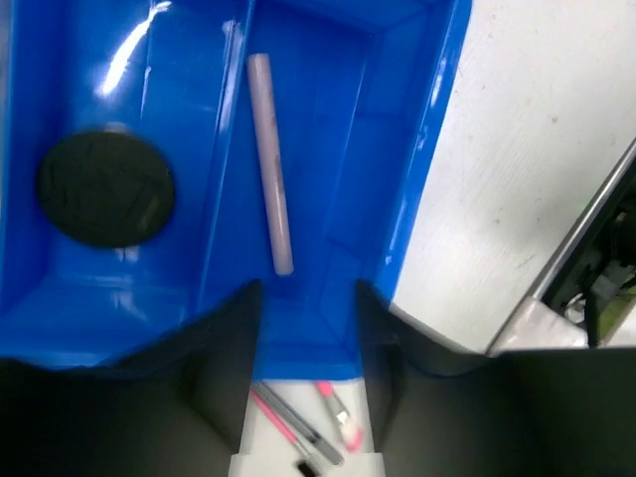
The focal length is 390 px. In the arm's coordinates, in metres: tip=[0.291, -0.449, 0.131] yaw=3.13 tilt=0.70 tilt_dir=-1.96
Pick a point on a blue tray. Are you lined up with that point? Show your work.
Blue tray: pixel (363, 69)
Where the gripper would land if lowered vertically: (262, 231)
Gap right in the image ≈ 0.066 m
Gap up in the image ≈ 0.099 m
Image right, in the arm's axes = (cos(yaw), sin(yaw)) = (cos(3.13), sin(3.13)) = (-1.000, 0.012)
Image up, in the arm's axes = (-sin(yaw), cos(yaw)) = (-0.012, -1.000)
Move = gap right × image right + gap up × image up = 0.066 × (-1.000, 0.012) + 0.099 × (-0.012, -1.000) = (-0.067, -0.098) m
Goal = tip + move = (0.291, -0.449) + (-0.067, -0.098) = (0.224, -0.547) m
Distance to move = √((-0.067)² + (-0.098)²) = 0.119 m
Lined up (within 0.02 m)? 0.119 ≥ 0.02, so no
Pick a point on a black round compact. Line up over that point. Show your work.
Black round compact: pixel (104, 188)
Where the gripper would land if lowered vertically: (262, 231)
Gap right in the image ≈ -0.080 m
Gap up in the image ≈ 0.034 m
Image right, in the arm's axes = (cos(yaw), sin(yaw)) = (cos(3.13), sin(3.13)) = (-1.000, 0.012)
Image up, in the arm's axes = (-sin(yaw), cos(yaw)) = (-0.012, -1.000)
Move = gap right × image right + gap up × image up = -0.080 × (-1.000, 0.012) + 0.034 × (-0.012, -1.000) = (0.080, -0.035) m
Goal = tip + move = (0.291, -0.449) + (0.080, -0.035) = (0.371, -0.484) m
Distance to move = √(0.080² + (-0.035)²) = 0.087 m
Lined up before the move (within 0.02 m)? 0.087 ≥ 0.02, so no
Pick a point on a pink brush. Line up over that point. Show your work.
Pink brush: pixel (348, 426)
Where the gripper would land if lowered vertically: (262, 231)
Gap right in the image ≈ 0.065 m
Gap up in the image ≈ -0.171 m
Image right, in the arm's axes = (cos(yaw), sin(yaw)) = (cos(3.13), sin(3.13)) = (-1.000, 0.012)
Image up, in the arm's axes = (-sin(yaw), cos(yaw)) = (-0.012, -1.000)
Move = gap right × image right + gap up × image up = 0.065 × (-1.000, 0.012) + (-0.171) × (-0.012, -1.000) = (-0.063, 0.172) m
Goal = tip + move = (0.291, -0.449) + (-0.063, 0.172) = (0.228, -0.277) m
Distance to move = √((-0.063)² + 0.172²) = 0.183 m
Lined up before the move (within 0.02 m)? 0.183 ≥ 0.02, so no
